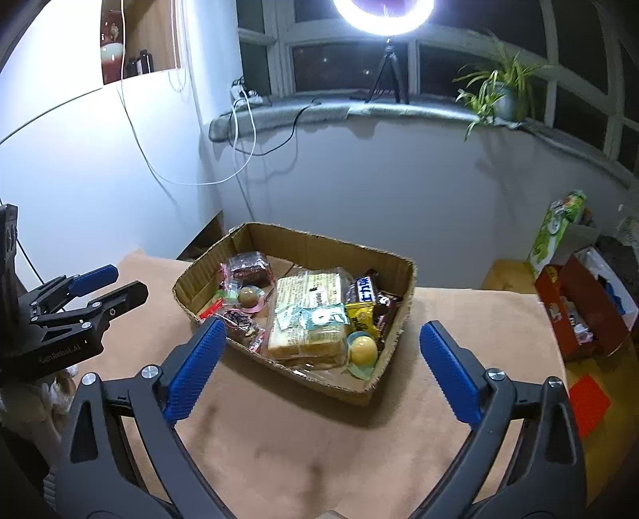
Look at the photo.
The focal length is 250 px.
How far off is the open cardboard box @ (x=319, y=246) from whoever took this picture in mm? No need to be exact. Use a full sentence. From the viewpoint of this photo, the open cardboard box @ (x=319, y=246) is 330 mm away.
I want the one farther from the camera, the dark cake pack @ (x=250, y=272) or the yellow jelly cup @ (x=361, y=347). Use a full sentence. Of the pair the dark cake pack @ (x=250, y=272) and the yellow jelly cup @ (x=361, y=347), the one farther out is the dark cake pack.
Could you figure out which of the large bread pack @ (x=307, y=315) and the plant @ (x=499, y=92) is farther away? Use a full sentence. Comparing the large bread pack @ (x=307, y=315) with the plant @ (x=499, y=92), the object at greater depth is the plant.
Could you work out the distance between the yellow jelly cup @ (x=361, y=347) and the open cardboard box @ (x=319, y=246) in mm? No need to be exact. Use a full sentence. The direct distance between the yellow jelly cup @ (x=361, y=347) and the open cardboard box @ (x=319, y=246) works out to 152 mm.
